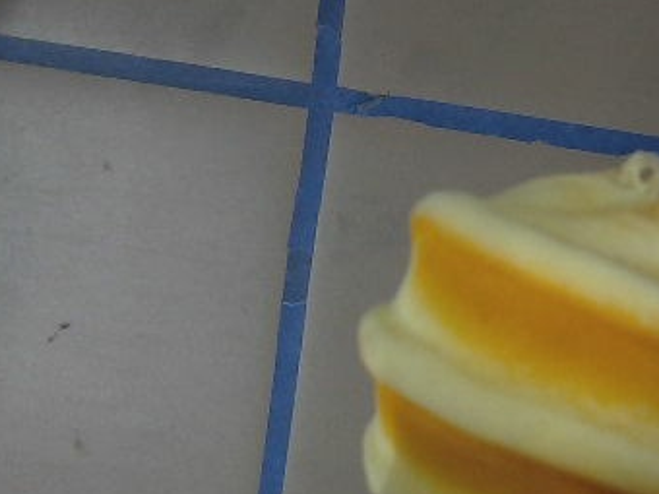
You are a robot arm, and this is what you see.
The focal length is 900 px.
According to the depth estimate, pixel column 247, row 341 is 378 mm from the camera.
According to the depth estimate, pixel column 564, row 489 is 129 mm from the camera.
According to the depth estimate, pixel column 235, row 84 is 357 mm from the camera.
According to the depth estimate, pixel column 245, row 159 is 363 mm from the camera.
